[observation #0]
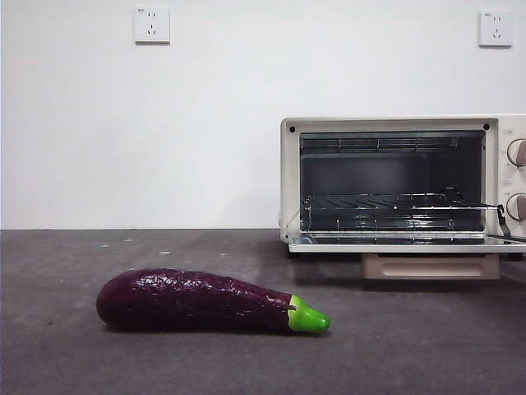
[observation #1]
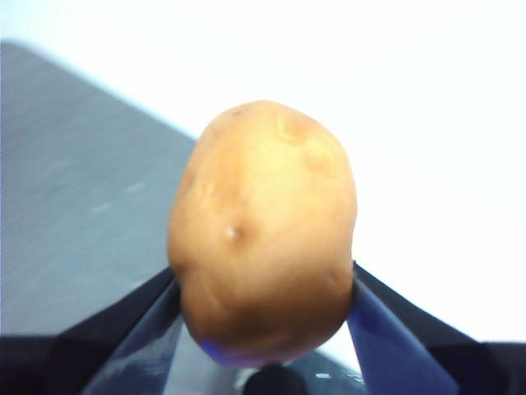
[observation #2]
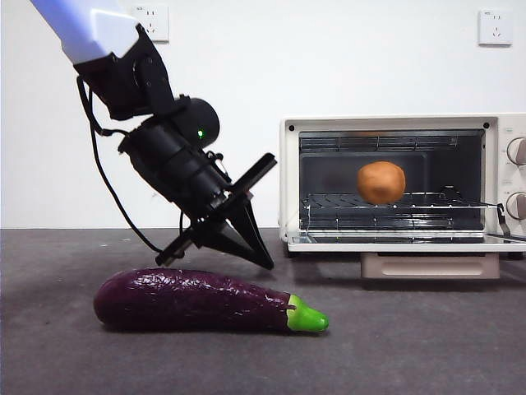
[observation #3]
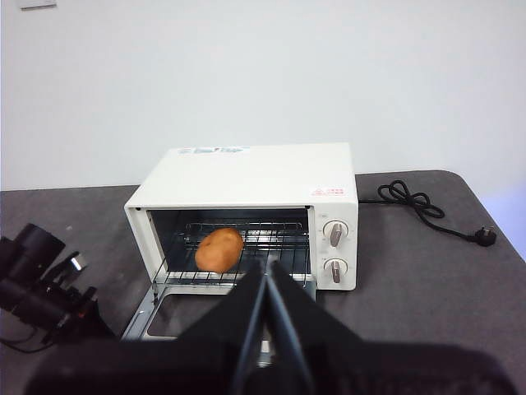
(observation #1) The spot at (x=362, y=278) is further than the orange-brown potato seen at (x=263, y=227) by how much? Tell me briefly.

By about 0.025 m.

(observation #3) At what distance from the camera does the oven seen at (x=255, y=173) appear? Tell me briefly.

Estimated at 0.634 m.

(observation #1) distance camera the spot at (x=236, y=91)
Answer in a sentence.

That's 0.709 m.

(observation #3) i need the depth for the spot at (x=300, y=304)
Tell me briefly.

Estimated at 0.096 m.

